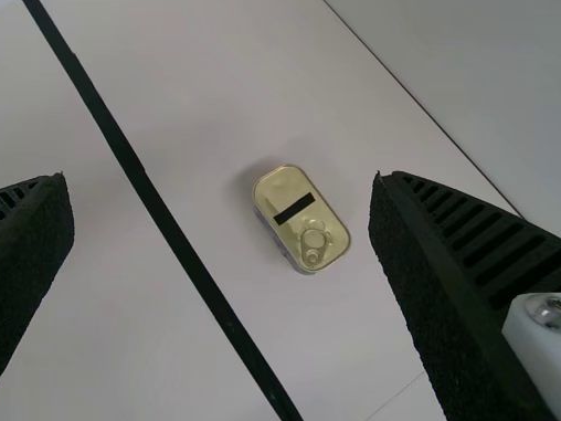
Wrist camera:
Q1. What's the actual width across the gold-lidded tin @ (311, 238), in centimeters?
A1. Around 5.8 cm across.

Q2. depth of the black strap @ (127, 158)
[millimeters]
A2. Approximately 467 mm.

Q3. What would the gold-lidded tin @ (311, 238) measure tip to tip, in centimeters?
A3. Around 10.0 cm, longest side.

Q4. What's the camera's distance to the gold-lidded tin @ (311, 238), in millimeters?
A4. Estimated at 393 mm.

